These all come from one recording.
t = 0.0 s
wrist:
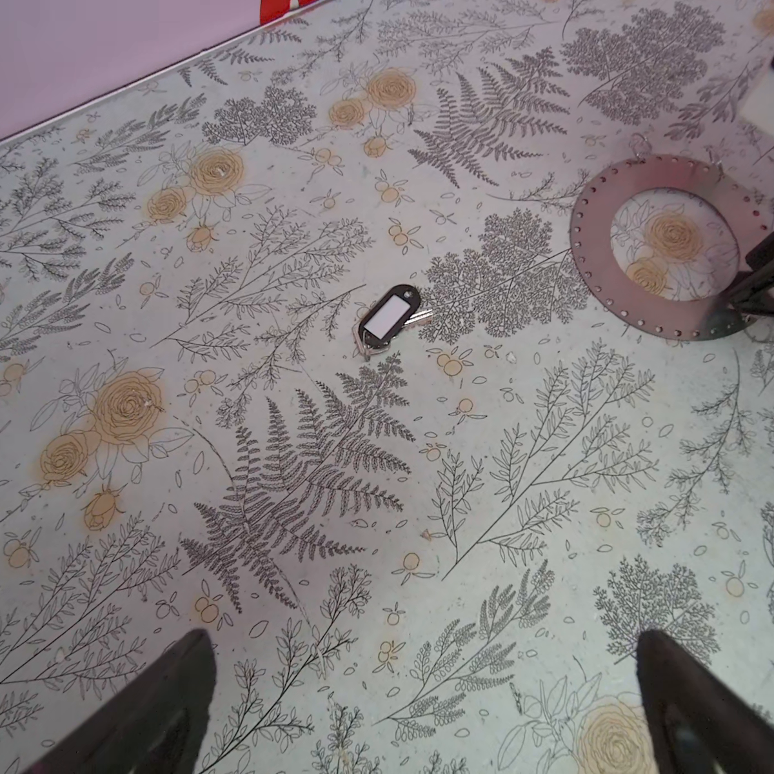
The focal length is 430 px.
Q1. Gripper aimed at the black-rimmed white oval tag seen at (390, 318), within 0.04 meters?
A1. Yep

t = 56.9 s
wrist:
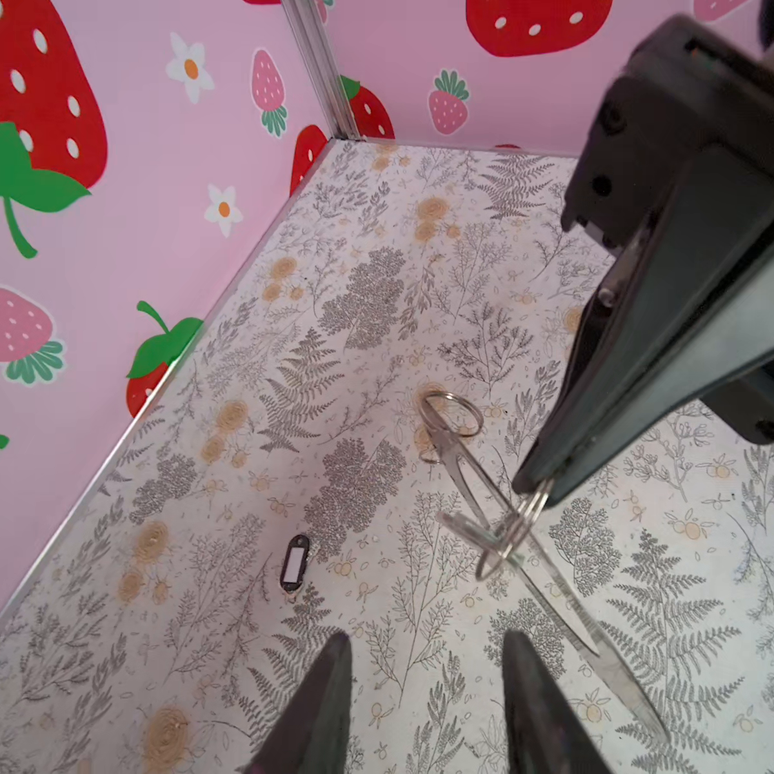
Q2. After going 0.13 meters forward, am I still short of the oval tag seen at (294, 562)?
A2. Yep

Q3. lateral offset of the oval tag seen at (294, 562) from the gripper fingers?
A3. Left 0.125 meters

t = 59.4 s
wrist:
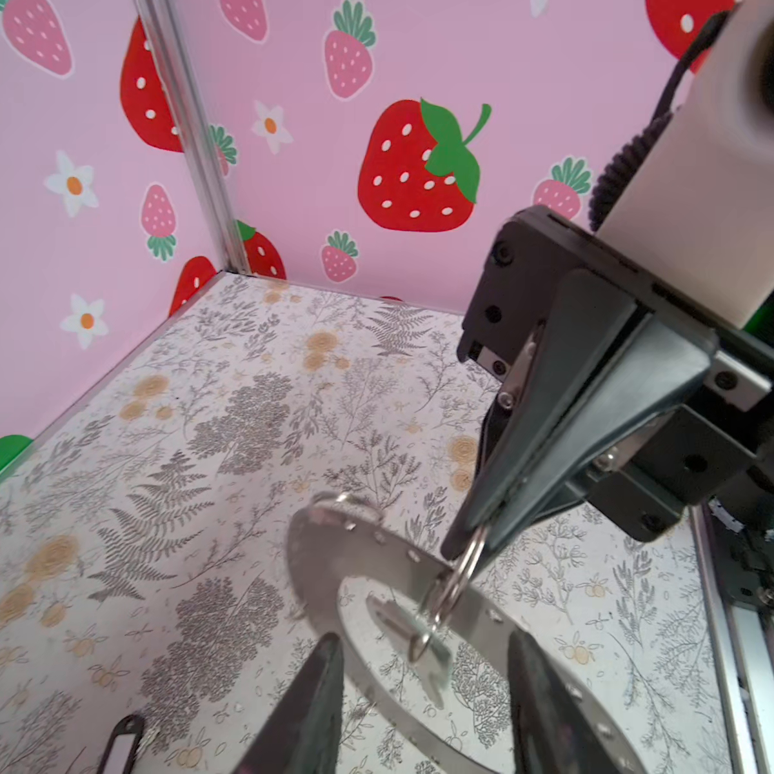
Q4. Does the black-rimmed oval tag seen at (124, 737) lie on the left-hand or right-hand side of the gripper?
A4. Left

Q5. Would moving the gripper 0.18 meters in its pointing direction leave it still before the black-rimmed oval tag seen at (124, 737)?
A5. Nope

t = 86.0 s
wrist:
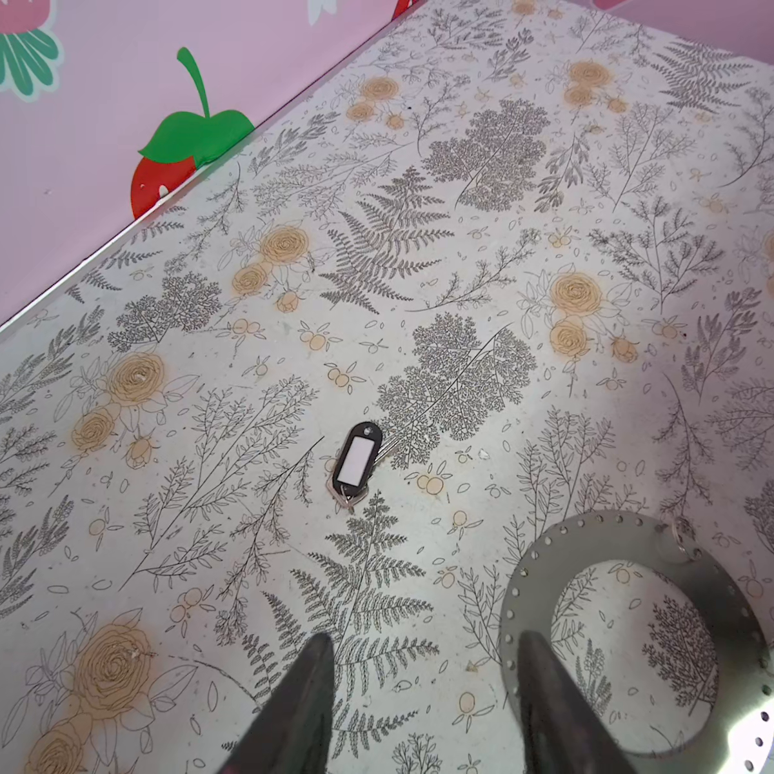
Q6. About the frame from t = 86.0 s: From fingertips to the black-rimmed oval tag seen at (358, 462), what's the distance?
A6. ~0.186 meters

